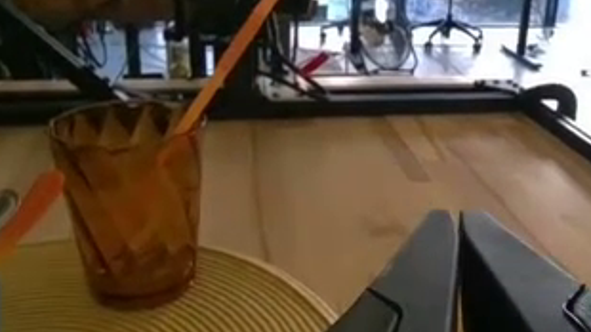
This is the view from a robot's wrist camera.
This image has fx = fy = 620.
Find the distance between the cup located at (130,197) and the spot at (431,163). Give it in centimeters. A rough figure will do. Tell me briefly. Answer: approx 33 centimeters
What's the as-the-crow-flies distance from the spot at (103,186) to the spot at (443,256), in centimeters? A rough figure will do. Tell me briefly. Answer: approx 30 centimeters
Length of the straight line joining the spot at (521,287) and the spot at (6,205), in centimeters? A rough figure will do. Tell me briefly. Answer: They're about 31 centimeters apart.
I need the actual distance from the spot at (197,191) to the spot at (163,176), not the on-screen one. Give it in centimeters. A rough figure will do. Tell me briefly. Answer: They're about 4 centimeters apart.
